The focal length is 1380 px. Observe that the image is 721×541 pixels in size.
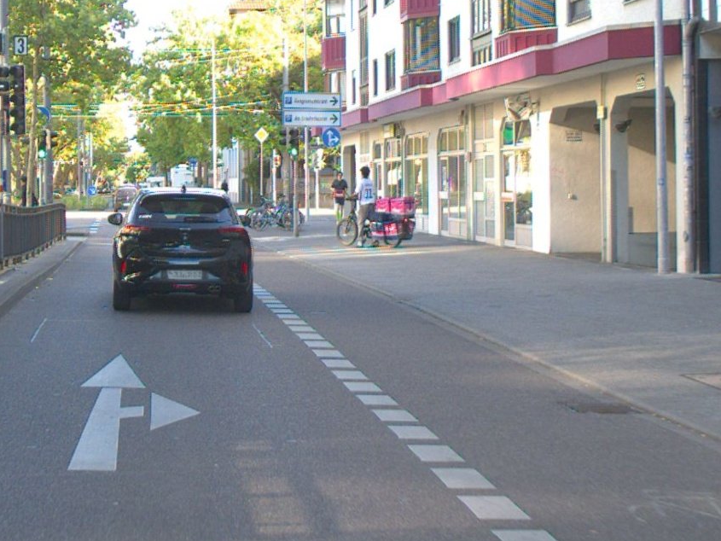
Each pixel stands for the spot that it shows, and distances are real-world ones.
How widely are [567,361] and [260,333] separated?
10.9 ft

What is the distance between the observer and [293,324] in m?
15.2

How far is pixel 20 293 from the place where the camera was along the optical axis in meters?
17.0

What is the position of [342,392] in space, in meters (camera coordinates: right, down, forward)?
(-0.14, 0.87, 10.47)

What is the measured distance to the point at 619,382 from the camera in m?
11.3

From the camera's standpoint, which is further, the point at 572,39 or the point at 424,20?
the point at 424,20

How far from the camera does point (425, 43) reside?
39493mm

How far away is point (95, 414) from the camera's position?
353 inches

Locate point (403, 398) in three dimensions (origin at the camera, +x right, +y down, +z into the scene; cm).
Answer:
(30, 88, 1024)

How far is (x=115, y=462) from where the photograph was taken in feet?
24.5

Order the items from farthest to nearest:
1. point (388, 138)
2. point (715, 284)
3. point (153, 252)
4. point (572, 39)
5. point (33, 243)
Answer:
point (388, 138)
point (33, 243)
point (572, 39)
point (715, 284)
point (153, 252)

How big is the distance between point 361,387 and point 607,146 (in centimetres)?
1635

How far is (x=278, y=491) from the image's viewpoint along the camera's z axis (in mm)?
6848

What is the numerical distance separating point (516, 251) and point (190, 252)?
15211mm

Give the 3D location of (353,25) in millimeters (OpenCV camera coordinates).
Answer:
(-268, -9254, 54476)

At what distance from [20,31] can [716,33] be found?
17.3 m

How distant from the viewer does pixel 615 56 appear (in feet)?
75.0

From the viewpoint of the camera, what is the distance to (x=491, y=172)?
113ft

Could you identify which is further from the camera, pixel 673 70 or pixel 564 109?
pixel 564 109

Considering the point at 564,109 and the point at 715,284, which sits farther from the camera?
the point at 564,109

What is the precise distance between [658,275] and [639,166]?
8.62 meters

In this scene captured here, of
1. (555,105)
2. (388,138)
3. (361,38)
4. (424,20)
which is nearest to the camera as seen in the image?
(555,105)

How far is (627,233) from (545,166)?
4301 millimetres
